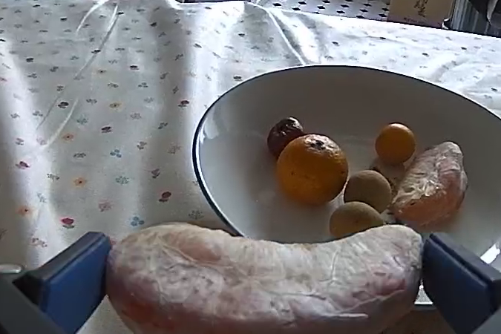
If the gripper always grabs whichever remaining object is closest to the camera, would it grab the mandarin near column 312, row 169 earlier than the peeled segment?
no
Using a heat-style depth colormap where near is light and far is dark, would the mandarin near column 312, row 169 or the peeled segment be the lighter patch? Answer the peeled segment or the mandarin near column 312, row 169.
the peeled segment
